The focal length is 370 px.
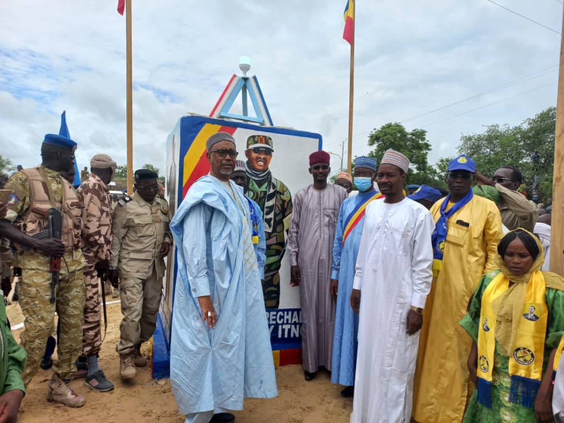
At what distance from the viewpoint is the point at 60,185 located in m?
3.21

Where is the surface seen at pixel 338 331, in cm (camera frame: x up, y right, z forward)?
(-114, 54, 353)

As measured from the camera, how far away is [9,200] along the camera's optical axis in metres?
2.88

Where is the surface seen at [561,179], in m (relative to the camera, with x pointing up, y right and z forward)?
(0.19, 1.64, 2.18)

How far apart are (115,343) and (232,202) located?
10.3ft

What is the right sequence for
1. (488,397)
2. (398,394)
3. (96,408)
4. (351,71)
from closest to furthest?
(488,397), (398,394), (96,408), (351,71)

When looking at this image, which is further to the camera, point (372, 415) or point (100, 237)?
point (100, 237)

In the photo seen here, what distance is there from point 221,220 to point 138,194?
64.9 inches

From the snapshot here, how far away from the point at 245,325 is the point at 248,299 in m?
0.19

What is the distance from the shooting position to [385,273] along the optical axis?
9.07 feet

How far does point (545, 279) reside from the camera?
6.83 ft

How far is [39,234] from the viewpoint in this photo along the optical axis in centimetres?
296

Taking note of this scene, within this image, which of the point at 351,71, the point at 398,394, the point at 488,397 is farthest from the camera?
the point at 351,71

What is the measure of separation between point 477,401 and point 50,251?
326 cm

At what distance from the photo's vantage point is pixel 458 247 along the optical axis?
9.53 feet

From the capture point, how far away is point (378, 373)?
2713 mm

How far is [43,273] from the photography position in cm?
299

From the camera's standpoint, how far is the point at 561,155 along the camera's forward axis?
2.18 m

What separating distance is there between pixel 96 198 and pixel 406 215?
2810 mm

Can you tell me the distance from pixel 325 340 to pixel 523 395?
2029 millimetres

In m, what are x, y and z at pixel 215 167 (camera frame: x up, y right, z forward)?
(0.34, -0.52, 2.89)

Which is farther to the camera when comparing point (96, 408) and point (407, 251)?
point (96, 408)
